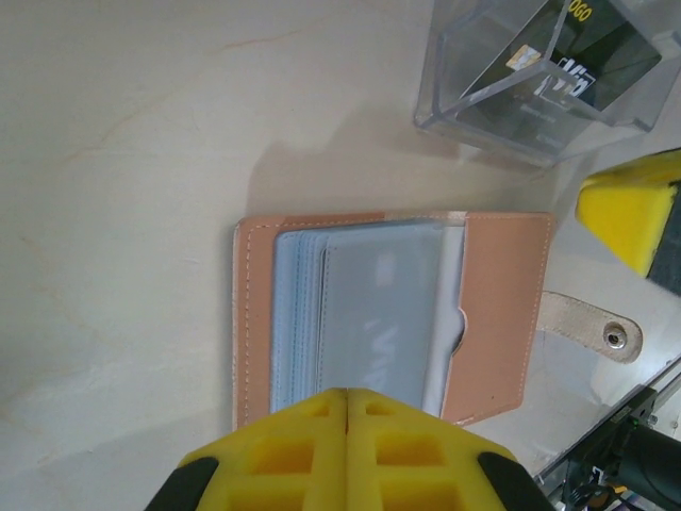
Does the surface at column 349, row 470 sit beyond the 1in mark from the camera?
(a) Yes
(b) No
a
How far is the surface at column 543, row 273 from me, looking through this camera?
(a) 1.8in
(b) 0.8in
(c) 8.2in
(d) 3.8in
c
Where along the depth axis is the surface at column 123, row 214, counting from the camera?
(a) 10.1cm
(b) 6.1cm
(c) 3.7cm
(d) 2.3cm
a
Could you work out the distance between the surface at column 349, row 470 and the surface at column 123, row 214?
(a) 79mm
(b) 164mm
a
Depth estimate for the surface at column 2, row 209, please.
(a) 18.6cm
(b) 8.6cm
b
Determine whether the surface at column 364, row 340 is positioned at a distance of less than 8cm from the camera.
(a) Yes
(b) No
b
